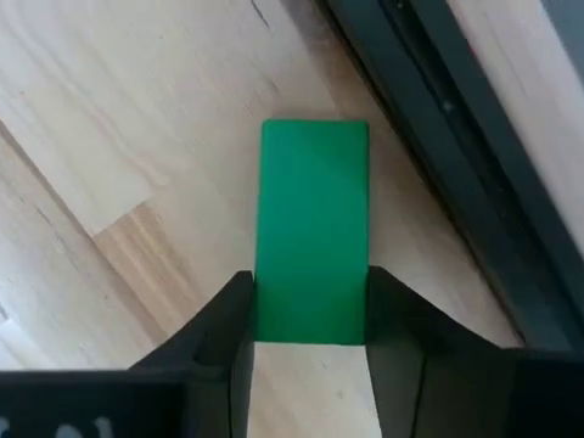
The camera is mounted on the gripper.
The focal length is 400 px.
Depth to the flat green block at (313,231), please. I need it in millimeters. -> ~99 mm
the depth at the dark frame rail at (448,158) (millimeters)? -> ~95 mm
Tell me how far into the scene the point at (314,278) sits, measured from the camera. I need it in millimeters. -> ~98 mm
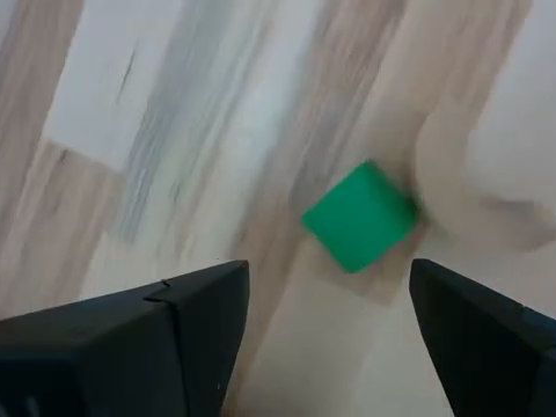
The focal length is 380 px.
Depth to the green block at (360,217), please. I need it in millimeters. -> ~138 mm
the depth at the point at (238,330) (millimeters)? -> ~92 mm
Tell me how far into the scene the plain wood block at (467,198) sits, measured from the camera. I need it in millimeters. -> ~151 mm
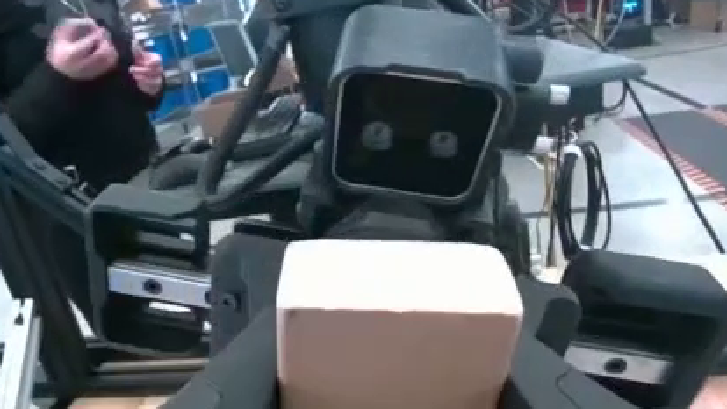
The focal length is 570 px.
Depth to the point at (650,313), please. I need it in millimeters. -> ~170 mm
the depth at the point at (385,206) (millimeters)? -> ~163 mm
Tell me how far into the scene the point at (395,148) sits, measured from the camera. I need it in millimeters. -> ~156 mm
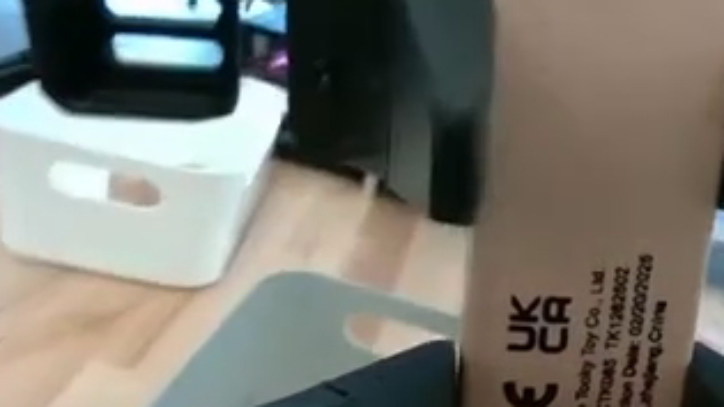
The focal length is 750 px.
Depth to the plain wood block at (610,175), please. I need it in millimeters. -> ~98 mm
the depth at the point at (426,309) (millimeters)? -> ~348 mm
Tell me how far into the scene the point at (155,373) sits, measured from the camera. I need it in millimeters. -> ~398 mm
